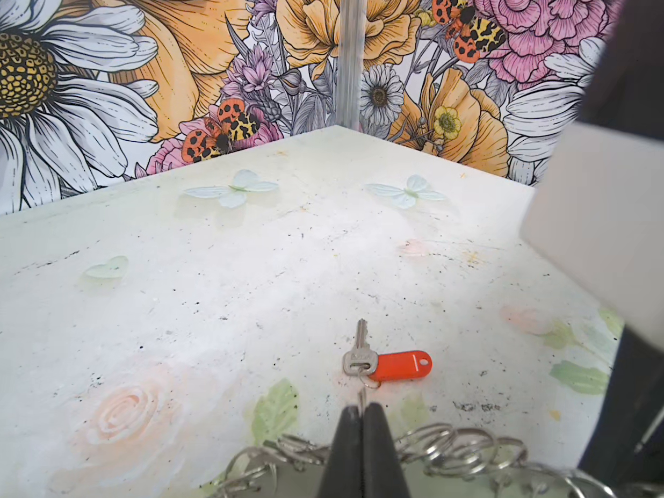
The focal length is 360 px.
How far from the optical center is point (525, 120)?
0.592 metres

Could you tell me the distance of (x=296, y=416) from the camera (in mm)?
241

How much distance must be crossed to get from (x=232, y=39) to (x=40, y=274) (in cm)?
41.6

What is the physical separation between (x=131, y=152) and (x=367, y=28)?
1.655 ft

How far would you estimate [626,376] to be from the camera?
9.9 centimetres

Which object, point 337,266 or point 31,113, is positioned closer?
point 337,266

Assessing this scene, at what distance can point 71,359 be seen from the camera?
0.275 metres

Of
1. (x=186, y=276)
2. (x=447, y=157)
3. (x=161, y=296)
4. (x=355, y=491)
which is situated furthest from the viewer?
(x=447, y=157)

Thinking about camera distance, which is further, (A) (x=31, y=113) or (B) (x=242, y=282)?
(A) (x=31, y=113)

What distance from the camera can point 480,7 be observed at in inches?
22.44

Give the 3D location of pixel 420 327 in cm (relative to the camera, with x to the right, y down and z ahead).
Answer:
(7.5, 6.1, 30.3)

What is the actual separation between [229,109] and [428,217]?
38.6cm

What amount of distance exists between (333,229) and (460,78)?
0.420 m

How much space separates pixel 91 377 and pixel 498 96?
662mm

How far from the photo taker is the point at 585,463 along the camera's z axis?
0.348 ft

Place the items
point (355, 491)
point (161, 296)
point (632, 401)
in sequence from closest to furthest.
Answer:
point (355, 491), point (632, 401), point (161, 296)

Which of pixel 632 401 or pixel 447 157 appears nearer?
pixel 632 401

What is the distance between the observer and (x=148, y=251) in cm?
38.1

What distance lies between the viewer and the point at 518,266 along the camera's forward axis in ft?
1.230

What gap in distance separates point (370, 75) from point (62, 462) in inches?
29.48

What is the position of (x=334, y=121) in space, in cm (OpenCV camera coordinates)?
(0.8, -27.9, 82.8)

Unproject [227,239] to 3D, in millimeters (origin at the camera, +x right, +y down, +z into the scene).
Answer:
(-111, -12, 405)

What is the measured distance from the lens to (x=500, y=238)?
16.53 inches
